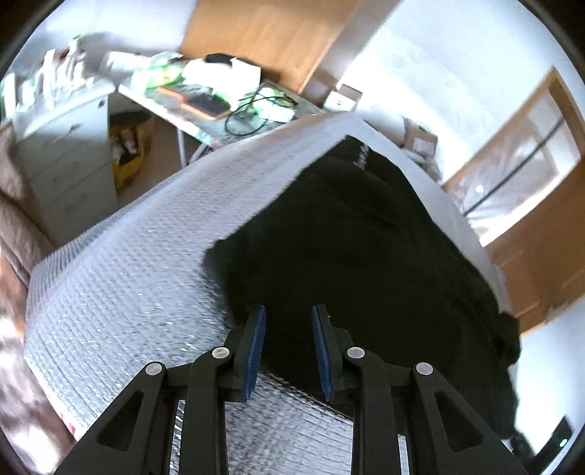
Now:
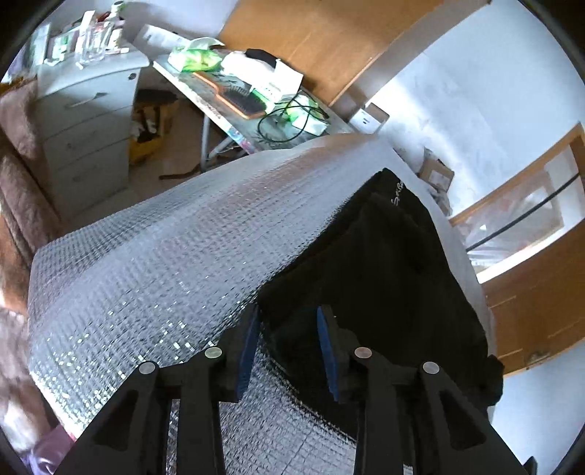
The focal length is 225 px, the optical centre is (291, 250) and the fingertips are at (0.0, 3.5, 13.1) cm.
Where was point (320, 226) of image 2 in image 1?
[273, 196]
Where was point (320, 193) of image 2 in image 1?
[274, 166]
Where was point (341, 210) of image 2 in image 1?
[296, 178]
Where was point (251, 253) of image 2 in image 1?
[202, 227]
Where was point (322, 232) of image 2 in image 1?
[274, 200]
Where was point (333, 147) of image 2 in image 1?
[292, 125]
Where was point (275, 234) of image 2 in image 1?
[225, 208]
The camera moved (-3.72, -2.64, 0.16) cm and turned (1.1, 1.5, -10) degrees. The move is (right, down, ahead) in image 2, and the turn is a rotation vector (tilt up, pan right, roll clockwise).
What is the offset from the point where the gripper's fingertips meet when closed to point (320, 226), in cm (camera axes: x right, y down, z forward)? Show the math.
Same point in image 1: (273, 196)
Lens distortion: small
With the camera's turn undone = (273, 196) rotated by (-1.1, -1.5, 10) degrees = (276, 198)
Parallax in x = 276 − 320 = -44 px
Pixels from centre = 276 − 291 = -15 px
Depth = (focal length × move right − pixels from centre × move ahead) / parallax = (225 × (-3.72) − (-15) × 0.16) / (-44) = (-837 − (-2.4)) / (-44) = -834.6 / (-44) = 19.0 cm
Right of the camera = (x − centre x) × depth / focal length = (320 − 291) × 19.0 / 225 = 2.4 cm
Down from the camera = (y − centre y) × depth / focal length = (226 − 250) × 19.0 / 225 = -2.0 cm
From the fingertips = (right, down, depth) − fingertips = (2.4, -2.0, 19.0) − (0.0, 3.5, 13.1) = (2.4, -5.5, 5.9) cm
Between the fingers? no
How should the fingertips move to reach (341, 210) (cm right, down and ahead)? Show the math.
Same point in image 1: (296, 178)
Lens distortion: small
With the camera's turn undone = (296, 178) rotated by (-1.1, -1.5, 10) degrees = (302, 184)
Parallax in x = 302 − 341 = -39 px
Pixels from centre = 302 − 291 = 11 px
Depth = (focal length × move right − pixels from centre × move ahead) / parallax = (225 × (-3.72) − 11 × 0.16) / (-39) = (-837 − 1.76) / (-39) = -838.76 / (-39) = 21.5 cm
Right of the camera ≈ 5.0 cm
Down from the camera ≈ -3.9 cm
From the fingertips = (right, down, depth) − fingertips = (5.0, -3.9, 21.5) − (0.0, 3.5, 13.1) = (5.0, -7.4, 8.4) cm
Between the fingers? no
